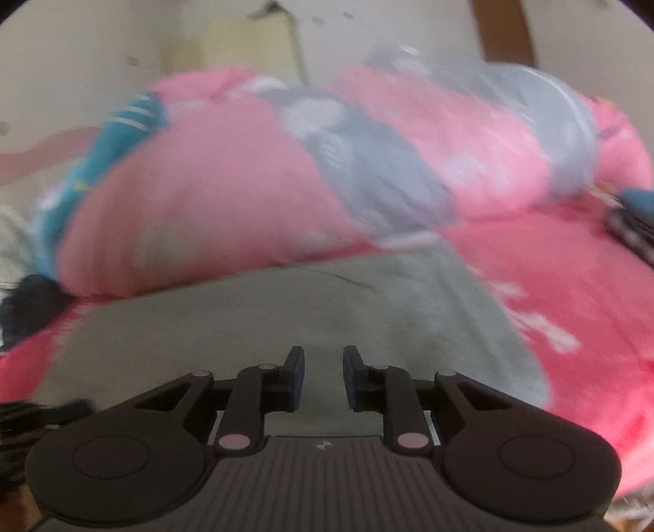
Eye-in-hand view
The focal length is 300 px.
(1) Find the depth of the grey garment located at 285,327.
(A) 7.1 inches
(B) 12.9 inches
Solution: (A)
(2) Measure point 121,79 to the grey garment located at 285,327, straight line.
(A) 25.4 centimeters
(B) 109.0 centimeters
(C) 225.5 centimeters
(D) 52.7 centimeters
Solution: (C)
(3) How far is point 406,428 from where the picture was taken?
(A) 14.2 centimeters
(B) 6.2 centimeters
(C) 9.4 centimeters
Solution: (B)
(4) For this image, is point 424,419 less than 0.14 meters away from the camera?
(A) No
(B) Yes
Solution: (B)
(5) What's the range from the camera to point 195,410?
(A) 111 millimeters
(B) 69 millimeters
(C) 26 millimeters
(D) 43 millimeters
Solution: (B)
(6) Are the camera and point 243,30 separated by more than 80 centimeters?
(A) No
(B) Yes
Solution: (B)
